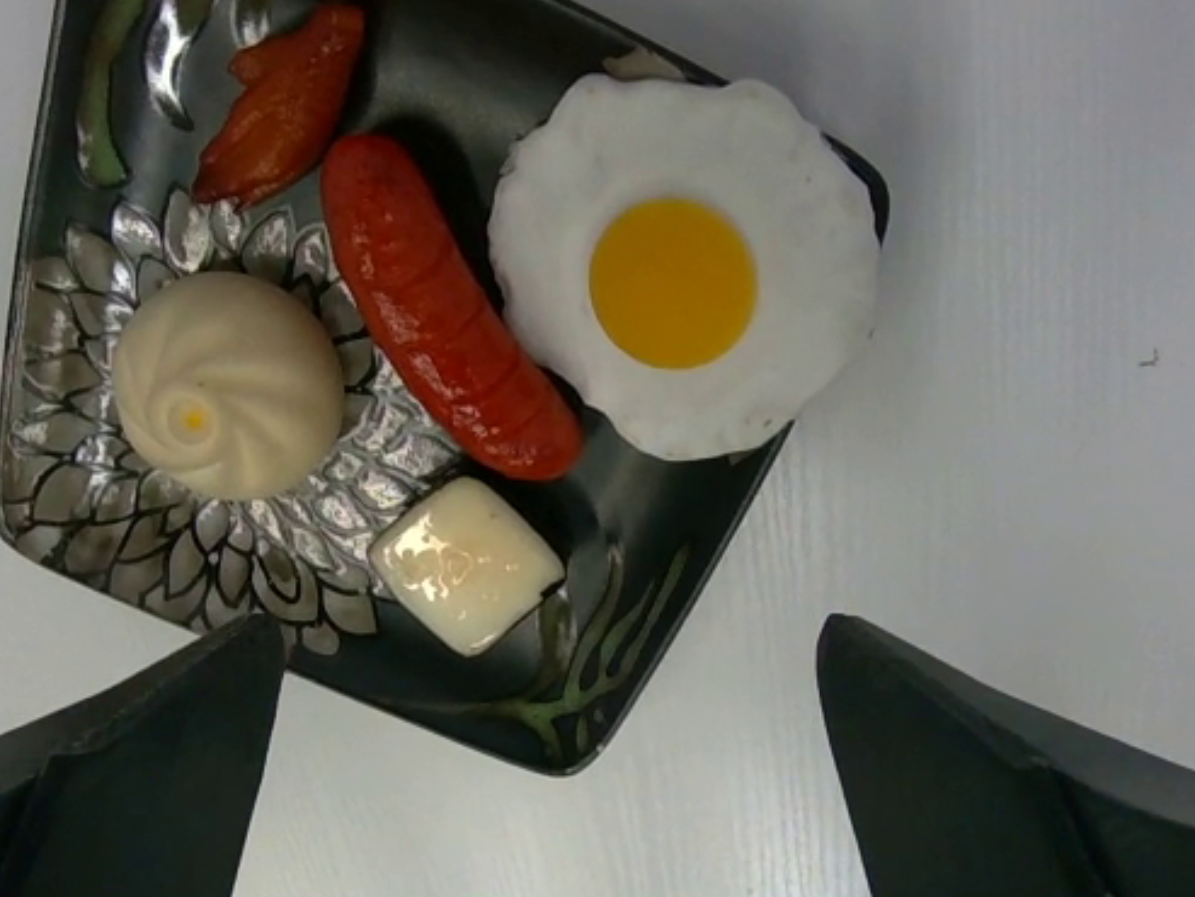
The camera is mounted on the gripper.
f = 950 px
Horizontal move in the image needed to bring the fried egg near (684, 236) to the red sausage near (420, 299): left.
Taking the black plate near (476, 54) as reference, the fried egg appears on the right side in the photo.
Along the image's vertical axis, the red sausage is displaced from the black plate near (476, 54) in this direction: down.
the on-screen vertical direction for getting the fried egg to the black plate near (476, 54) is up
